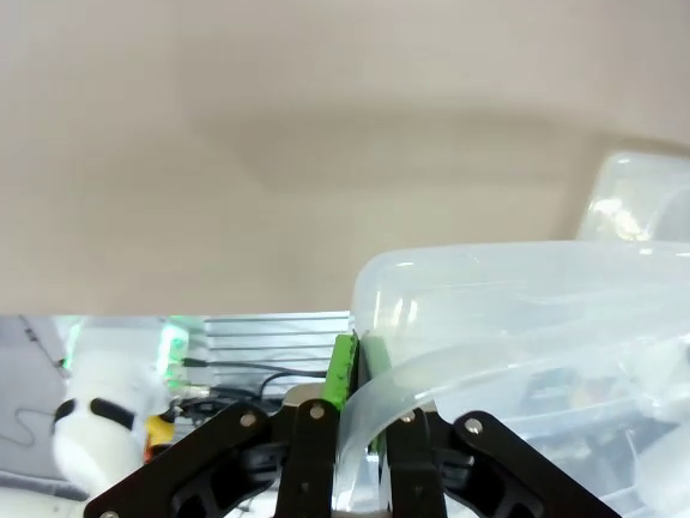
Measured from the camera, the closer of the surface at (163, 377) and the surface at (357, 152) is the surface at (357, 152).
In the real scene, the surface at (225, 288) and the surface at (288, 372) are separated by 32.9 centimetres, point to point.
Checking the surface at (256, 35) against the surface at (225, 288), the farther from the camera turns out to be the surface at (225, 288).
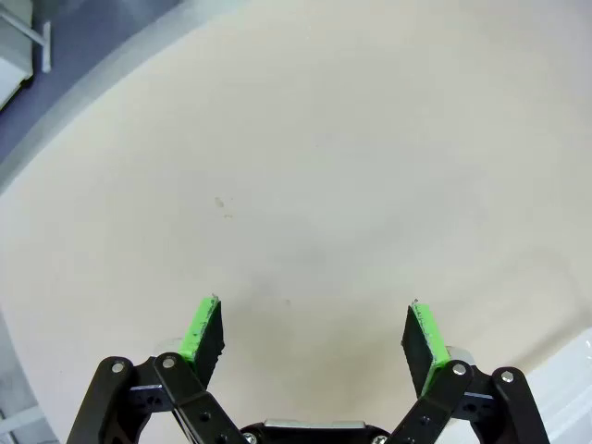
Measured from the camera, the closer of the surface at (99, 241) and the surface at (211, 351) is the surface at (211, 351).
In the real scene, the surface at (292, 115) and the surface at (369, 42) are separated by 9.5 centimetres, point to point.
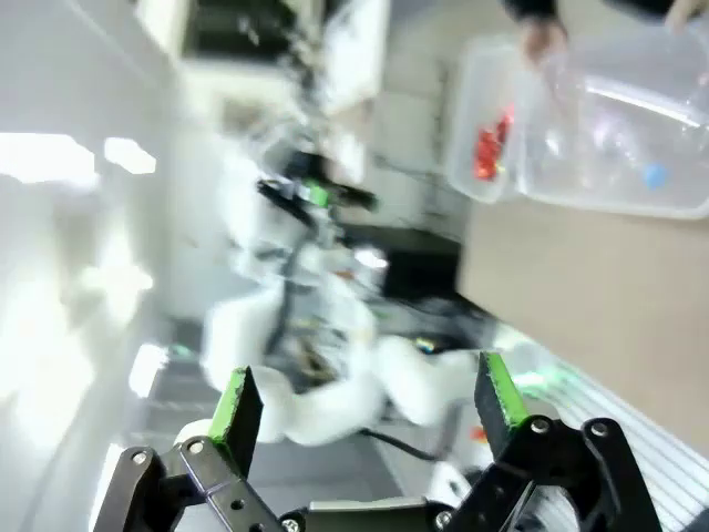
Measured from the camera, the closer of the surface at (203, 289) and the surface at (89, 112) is the surface at (89, 112).
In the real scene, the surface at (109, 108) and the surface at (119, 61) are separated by 47.6 centimetres, point to point.
